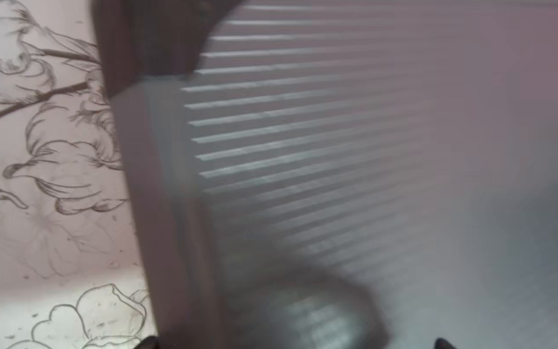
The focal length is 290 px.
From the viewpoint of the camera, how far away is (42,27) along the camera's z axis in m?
0.177

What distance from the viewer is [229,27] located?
0.097 meters

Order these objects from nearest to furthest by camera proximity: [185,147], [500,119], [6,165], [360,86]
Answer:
[185,147]
[360,86]
[500,119]
[6,165]

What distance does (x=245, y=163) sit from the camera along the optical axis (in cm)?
9.3

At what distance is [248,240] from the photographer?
90mm

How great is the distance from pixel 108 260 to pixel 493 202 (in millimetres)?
197

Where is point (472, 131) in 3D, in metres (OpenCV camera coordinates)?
(0.088, -0.018, 0.129)

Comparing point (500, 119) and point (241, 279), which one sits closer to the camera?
point (241, 279)

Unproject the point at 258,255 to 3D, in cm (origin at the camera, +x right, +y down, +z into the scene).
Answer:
(-0.6, 2.4, 9.1)

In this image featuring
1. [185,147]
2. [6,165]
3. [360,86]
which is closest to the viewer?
[185,147]

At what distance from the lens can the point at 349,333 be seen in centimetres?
9.7

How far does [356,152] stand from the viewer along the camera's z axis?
0.108 meters

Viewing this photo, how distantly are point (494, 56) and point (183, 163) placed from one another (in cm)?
15.3

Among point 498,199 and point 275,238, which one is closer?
point 275,238

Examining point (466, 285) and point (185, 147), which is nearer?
point (185, 147)

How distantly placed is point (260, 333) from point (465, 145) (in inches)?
4.41

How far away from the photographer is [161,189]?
0.086 metres

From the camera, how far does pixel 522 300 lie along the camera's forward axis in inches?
4.88

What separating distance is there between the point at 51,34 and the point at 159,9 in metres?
0.130

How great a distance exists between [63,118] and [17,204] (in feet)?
0.157

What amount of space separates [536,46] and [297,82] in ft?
0.483

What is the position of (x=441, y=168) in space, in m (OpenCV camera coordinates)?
(0.069, -0.002, 0.120)

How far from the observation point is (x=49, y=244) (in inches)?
6.27
